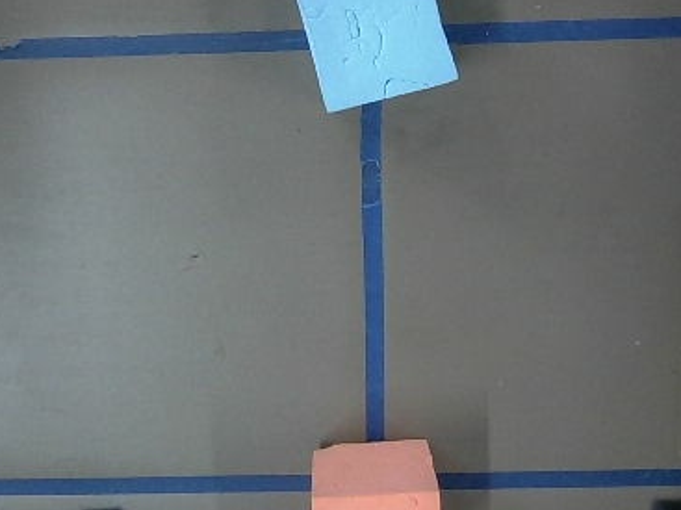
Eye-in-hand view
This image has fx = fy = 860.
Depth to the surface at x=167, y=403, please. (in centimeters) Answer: Roughly 47.1 cm from the viewpoint.
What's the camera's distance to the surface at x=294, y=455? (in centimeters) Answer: Approximately 47.8 cm.
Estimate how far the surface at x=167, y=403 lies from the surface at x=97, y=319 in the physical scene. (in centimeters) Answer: approx 5.9 cm
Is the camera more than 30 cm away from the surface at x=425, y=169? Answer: yes
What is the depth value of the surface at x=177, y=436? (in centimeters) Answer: 47.5 cm from the camera.
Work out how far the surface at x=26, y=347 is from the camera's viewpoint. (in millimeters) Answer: About 463 mm from the camera.
